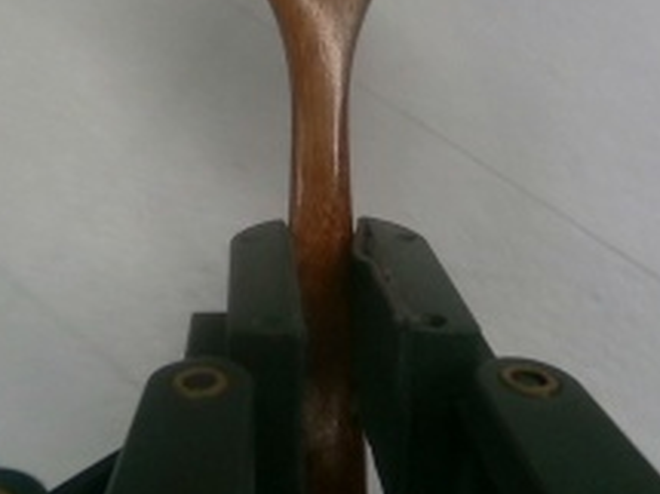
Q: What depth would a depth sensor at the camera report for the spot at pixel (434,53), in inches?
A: 6.9
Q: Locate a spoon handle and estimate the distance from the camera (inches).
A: (323,194), 3.9 inches
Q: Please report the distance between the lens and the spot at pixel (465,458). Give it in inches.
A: 2.9
